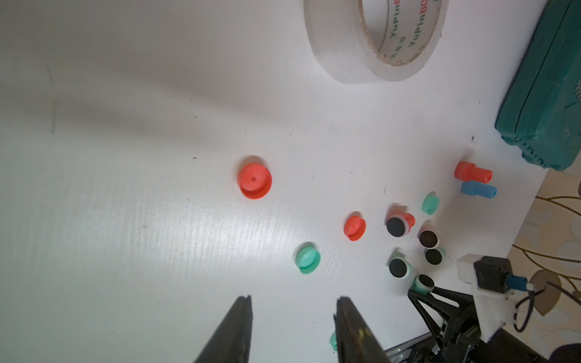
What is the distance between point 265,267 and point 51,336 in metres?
0.15

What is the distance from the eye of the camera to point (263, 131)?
170 mm

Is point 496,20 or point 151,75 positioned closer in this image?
point 151,75

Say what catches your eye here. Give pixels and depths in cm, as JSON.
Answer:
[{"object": "worktop", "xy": [117, 159], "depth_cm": 13.3}]

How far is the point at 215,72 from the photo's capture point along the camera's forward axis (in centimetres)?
14.4

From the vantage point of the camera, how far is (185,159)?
0.493 feet

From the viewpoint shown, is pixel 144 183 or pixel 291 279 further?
pixel 291 279

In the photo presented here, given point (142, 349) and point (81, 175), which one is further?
point (142, 349)

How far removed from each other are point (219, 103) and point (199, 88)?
14mm

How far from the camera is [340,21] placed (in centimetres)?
13.5

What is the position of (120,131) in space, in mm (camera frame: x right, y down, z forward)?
(-99, -27, 131)

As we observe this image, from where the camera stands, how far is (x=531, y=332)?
1.856ft

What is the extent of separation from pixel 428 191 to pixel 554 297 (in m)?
0.60

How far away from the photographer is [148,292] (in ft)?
0.54

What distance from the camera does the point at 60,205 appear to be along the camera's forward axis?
12.7cm

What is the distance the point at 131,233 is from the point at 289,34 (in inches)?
6.65

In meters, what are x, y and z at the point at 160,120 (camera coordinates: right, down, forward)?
(-0.080, -0.035, 0.138)

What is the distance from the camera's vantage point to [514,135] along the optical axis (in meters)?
0.32
